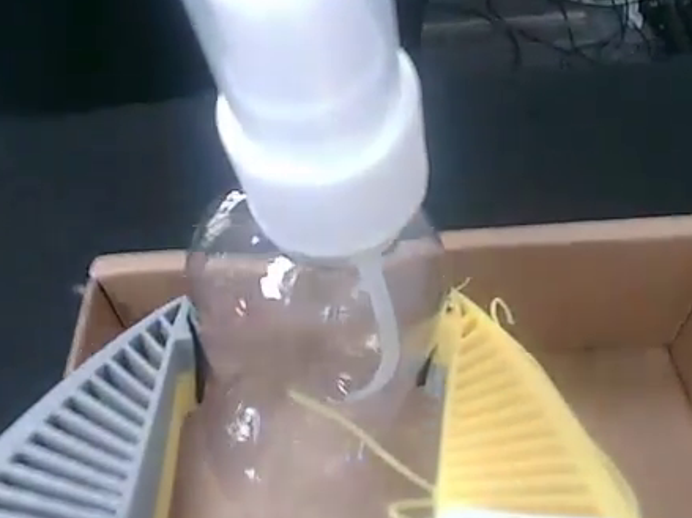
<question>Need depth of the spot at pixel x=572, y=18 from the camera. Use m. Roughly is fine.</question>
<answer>Roughly 1.57m from the viewpoint.</answer>
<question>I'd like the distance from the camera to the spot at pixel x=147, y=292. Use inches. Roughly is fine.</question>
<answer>The depth is 7in.</answer>
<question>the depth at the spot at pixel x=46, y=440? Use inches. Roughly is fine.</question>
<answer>Estimated at 4in.</answer>
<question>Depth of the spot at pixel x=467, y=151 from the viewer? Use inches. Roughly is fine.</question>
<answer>Maybe 10in.</answer>
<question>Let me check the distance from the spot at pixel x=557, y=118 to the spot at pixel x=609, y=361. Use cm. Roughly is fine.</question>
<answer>Around 10cm, point to point.</answer>
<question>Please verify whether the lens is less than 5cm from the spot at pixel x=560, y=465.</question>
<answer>No</answer>
